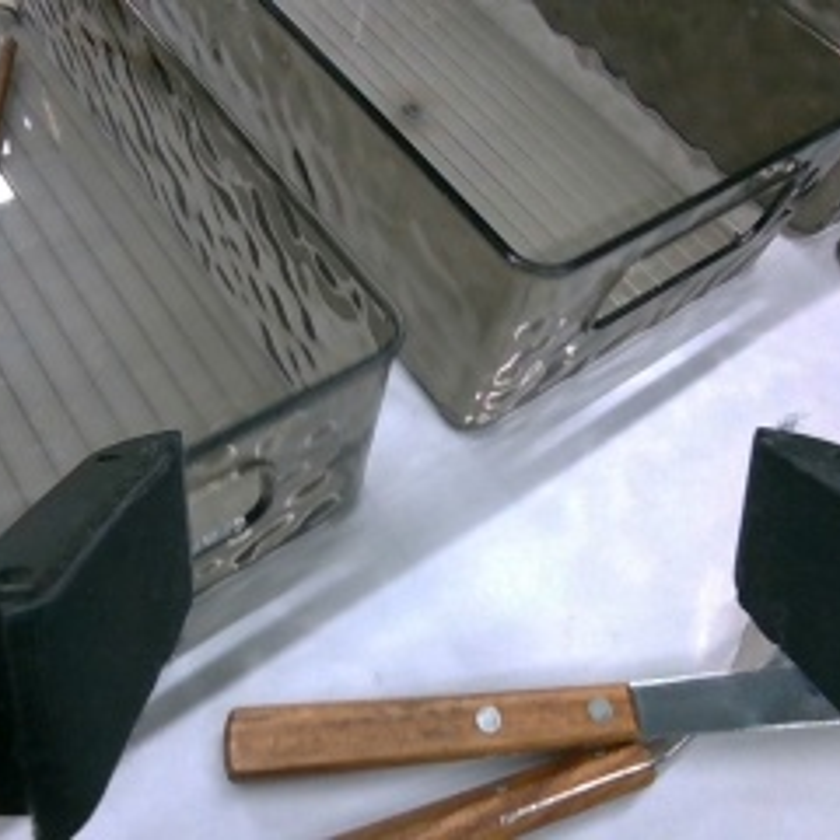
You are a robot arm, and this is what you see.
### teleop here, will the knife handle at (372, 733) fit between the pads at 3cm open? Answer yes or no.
yes

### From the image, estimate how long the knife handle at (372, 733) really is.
9.7cm

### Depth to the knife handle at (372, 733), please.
17.6cm

